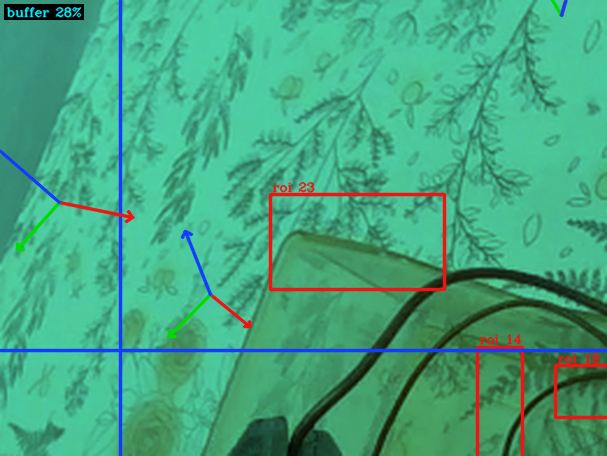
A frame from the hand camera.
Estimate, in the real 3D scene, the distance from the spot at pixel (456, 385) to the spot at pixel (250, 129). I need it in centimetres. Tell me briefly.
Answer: Straight line: 16.7 cm.
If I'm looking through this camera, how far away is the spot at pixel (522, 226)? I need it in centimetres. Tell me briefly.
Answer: 29.3 cm, roughly.
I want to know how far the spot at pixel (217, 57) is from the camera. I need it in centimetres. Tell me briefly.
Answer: 44.0 cm, roughly.
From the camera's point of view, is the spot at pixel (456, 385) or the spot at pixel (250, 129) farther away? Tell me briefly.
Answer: That would be the spot at pixel (250, 129).
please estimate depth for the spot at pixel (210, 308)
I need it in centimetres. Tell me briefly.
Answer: Depth: 37.9 cm.
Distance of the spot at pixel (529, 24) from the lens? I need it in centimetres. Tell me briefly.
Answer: 32.2 cm.
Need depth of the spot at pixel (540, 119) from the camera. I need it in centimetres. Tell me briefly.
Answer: Depth: 30.4 cm.
